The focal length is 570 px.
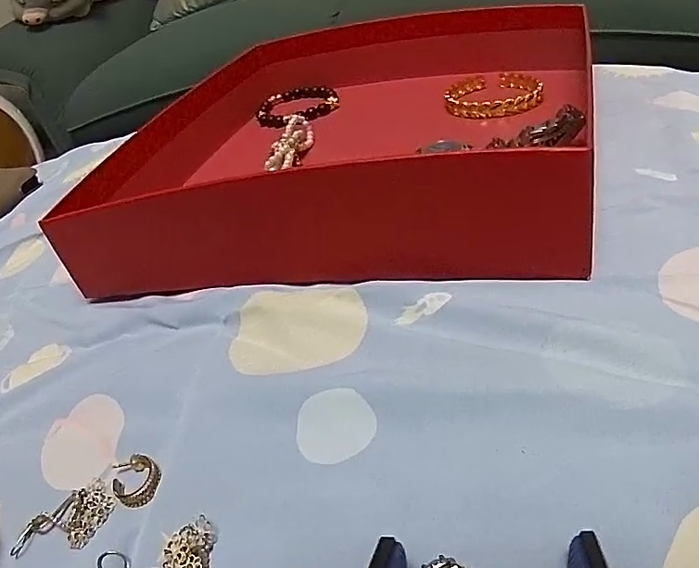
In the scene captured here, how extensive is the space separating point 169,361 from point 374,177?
4.04 inches

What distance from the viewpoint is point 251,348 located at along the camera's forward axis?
20.0cm

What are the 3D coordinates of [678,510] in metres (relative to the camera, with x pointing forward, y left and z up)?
(0.108, -0.075, -0.051)

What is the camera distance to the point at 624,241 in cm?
19.1

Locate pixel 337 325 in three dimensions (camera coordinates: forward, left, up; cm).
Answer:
(19.4, 0.4, -1.4)

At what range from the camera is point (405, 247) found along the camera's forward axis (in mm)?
194

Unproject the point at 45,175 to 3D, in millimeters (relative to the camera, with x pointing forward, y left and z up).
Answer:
(527, 318, 125)

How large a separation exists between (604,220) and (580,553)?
14.4 centimetres

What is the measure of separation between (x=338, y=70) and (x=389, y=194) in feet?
0.848

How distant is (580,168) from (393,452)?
9.6cm

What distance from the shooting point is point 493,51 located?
1.176 feet

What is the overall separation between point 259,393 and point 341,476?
0.047m

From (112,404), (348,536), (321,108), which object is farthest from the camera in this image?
(321,108)

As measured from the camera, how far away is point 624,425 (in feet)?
0.430

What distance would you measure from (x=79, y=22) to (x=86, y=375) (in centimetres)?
136.4

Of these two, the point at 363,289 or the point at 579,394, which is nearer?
the point at 579,394

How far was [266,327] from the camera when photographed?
0.206 meters

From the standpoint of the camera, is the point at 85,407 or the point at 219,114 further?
the point at 219,114

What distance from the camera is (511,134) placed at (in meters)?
0.283

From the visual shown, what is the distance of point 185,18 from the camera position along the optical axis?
1.229m

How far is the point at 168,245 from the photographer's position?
0.747 feet

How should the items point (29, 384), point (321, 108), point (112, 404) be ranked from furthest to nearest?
point (321, 108)
point (29, 384)
point (112, 404)

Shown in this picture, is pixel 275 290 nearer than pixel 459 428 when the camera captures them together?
No
